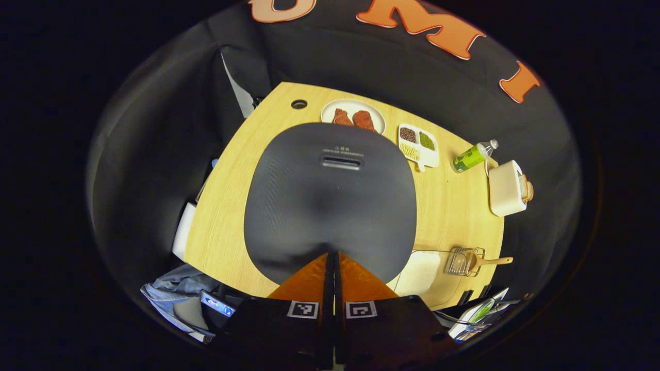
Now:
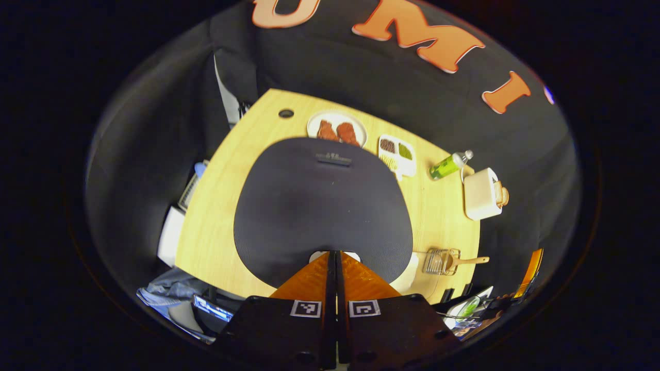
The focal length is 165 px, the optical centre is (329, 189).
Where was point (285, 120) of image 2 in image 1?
[298, 110]
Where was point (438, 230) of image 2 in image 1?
[462, 226]
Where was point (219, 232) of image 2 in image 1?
[229, 226]
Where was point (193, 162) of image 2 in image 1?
[210, 157]
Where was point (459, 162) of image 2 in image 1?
[484, 152]
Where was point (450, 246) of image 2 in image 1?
[474, 244]
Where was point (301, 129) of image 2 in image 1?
[315, 118]
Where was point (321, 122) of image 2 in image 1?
[336, 111]
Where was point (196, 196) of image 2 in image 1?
[207, 190]
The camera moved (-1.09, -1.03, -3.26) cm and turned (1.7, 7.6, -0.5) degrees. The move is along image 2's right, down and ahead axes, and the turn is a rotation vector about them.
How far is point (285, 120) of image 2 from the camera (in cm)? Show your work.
Match in image 1: (298, 110)
Lens distortion: too large to triangulate
Depth by eye ≈ 48.1 cm
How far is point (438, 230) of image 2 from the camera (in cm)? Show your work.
Match in image 1: (462, 226)
Lens distortion: too large to triangulate
Depth by eye ≈ 47.1 cm
